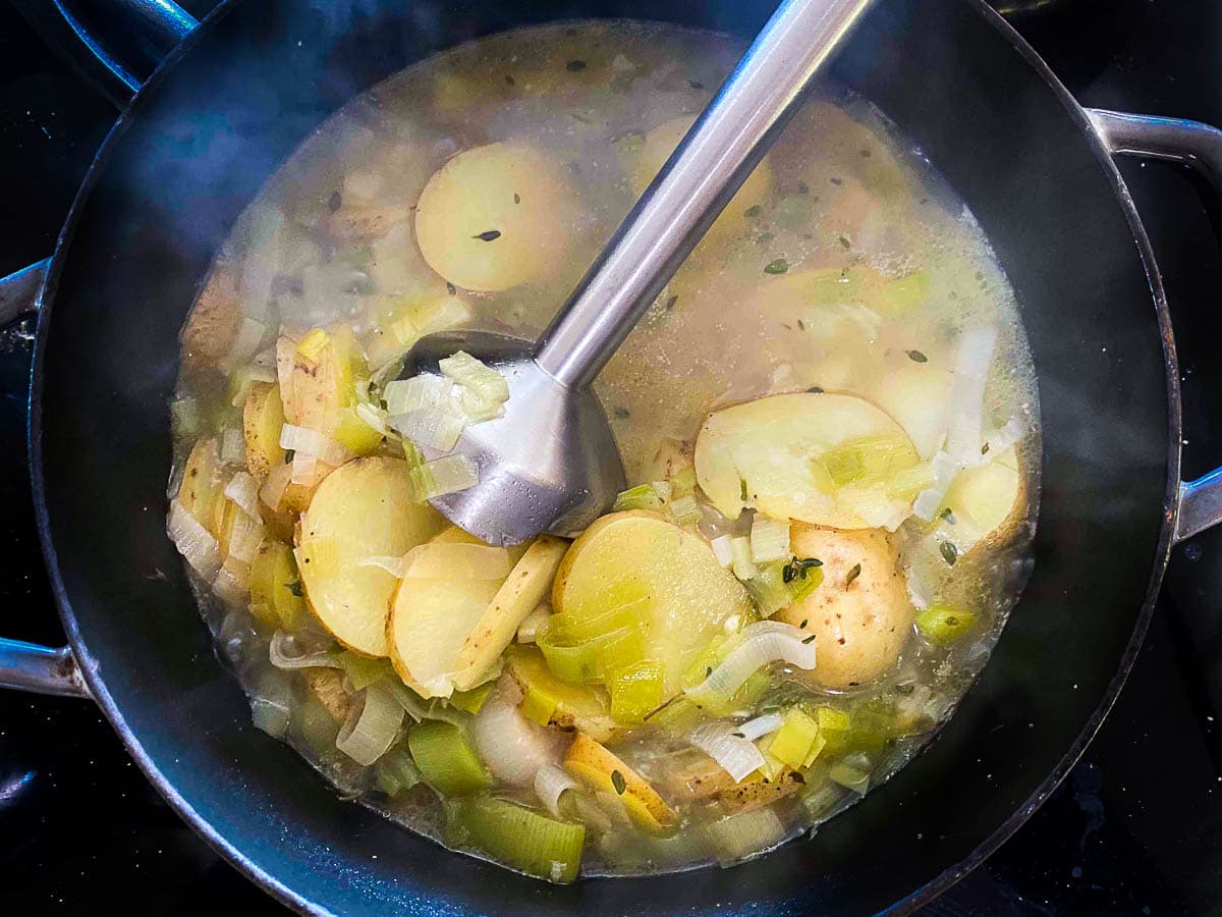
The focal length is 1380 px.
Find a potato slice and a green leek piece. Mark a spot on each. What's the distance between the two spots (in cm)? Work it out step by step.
Potato slice: pixel (783, 453), depth ≈ 40.1 cm
Green leek piece: pixel (521, 838), depth ≈ 40.9 cm
Difference across the image ≈ 13.7 cm
Depth difference = 40.9 − 40.1 = 0.8 cm
Distance = √(difference across the image² + depth difference²) = √(13.7² + 0.8²) = 13.7 cm
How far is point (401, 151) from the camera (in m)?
0.441
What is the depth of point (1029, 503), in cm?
43.2
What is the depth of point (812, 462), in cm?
40.0
